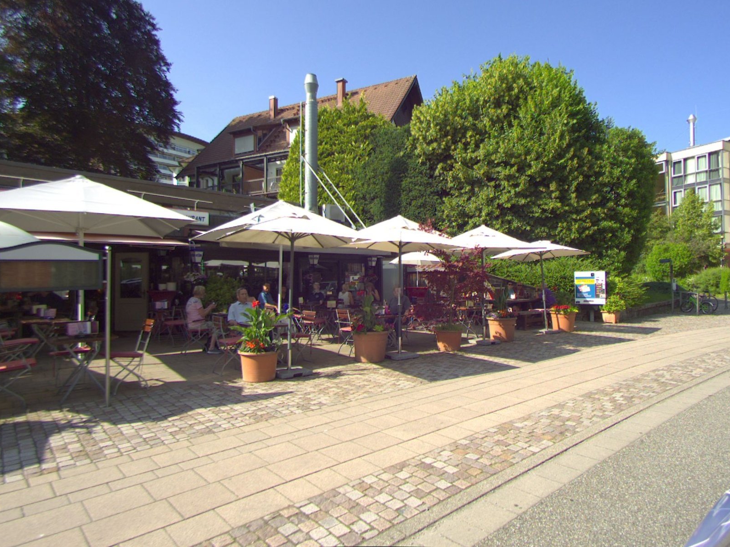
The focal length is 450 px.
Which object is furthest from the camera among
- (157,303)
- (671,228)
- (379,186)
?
(671,228)

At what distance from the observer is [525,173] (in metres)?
16.6

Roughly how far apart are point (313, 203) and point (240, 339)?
12.1 m

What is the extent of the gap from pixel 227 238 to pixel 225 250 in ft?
16.4

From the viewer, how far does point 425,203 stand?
18844mm

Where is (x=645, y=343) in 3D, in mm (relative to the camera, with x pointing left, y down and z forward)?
(-5965, 1438, 9474)

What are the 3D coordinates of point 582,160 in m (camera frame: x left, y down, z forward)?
(-8.08, -4.05, 16.55)

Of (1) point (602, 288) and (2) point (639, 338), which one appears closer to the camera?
(2) point (639, 338)

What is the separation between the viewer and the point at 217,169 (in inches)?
1228

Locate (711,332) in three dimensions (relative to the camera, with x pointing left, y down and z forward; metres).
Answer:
(-8.88, 1.45, 11.40)

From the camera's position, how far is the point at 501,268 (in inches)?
666

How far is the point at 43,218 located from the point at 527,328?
11.1 meters

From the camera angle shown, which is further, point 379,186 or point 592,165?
point 379,186

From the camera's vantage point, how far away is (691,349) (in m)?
8.76

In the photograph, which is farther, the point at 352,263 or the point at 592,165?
the point at 592,165

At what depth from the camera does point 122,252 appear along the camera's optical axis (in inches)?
491

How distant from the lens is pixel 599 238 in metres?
16.3

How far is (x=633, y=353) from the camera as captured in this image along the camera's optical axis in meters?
8.28

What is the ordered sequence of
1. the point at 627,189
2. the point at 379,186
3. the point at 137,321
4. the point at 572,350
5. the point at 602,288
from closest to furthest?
the point at 572,350, the point at 137,321, the point at 602,288, the point at 627,189, the point at 379,186

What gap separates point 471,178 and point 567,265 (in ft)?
16.0

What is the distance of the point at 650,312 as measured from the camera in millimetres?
16683

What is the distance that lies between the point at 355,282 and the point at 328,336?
12.8 ft

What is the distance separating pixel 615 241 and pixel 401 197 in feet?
27.3
